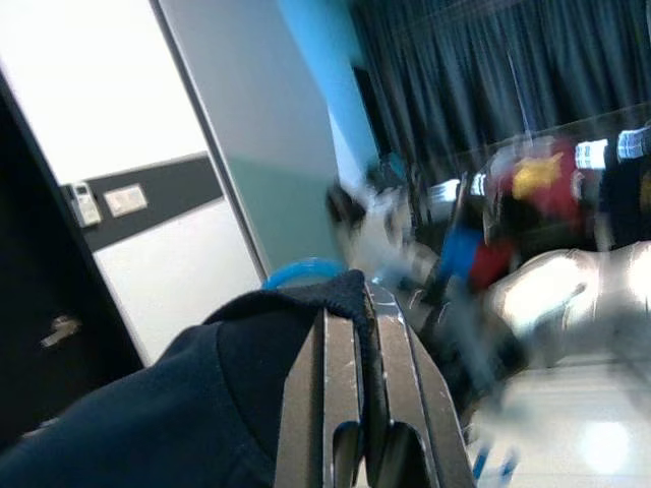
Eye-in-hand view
[request] In three-dimensional space, how far apart are the spot at <225, 394> and the spot at <270, 303> in cm?
[reply] 2.8
[request] please estimate depth for the spot at <225, 394>
Measure in cm.
[reply] 11.3
[request] Tell me the distance between the camera and the spot at <270, 303>. Measure in cm.
[reply] 12.2
[request] What depth does the camera see the spot at <346, 277> at in cm?
[reply] 10.1
[request] What's the extra depth of the spot at <269, 305> beyond the spot at <299, 443> in cm?
[reply] 6.0
[request] What is the true 3D distance from the spot at <269, 305> to the spot at <363, 411> in cm?
[reply] 5.7
[request] Between the spot at <330, 413> and the spot at <299, 443>, what's the distance in cm?
[reply] 0.6
